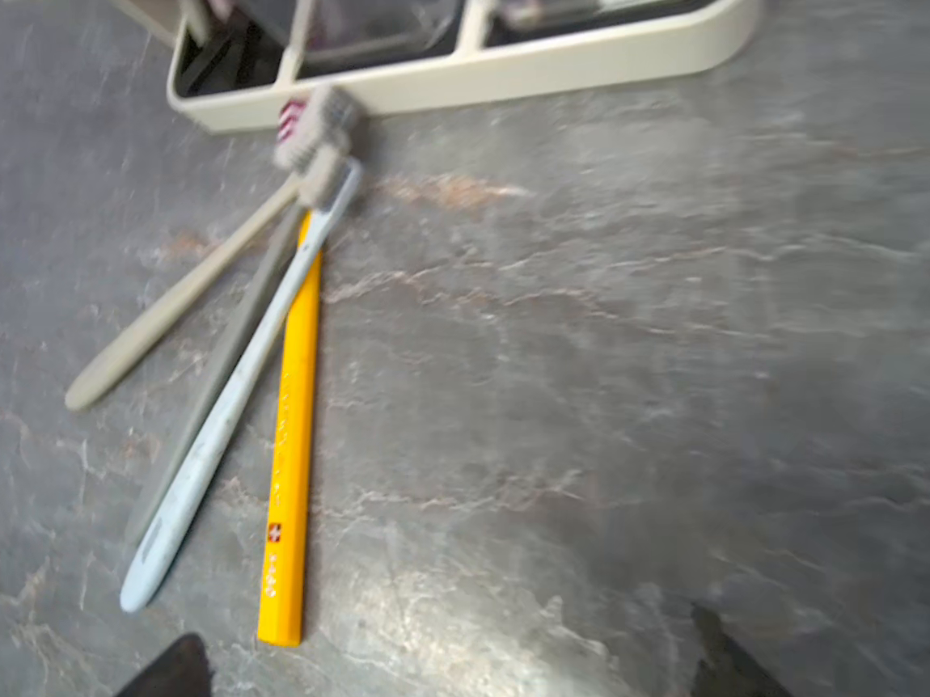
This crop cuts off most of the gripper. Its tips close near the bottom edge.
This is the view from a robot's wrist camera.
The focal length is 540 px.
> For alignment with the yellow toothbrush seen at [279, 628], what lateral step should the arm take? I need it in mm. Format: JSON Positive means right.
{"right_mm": -55}
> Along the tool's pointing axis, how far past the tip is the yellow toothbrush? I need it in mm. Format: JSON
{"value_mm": 57}
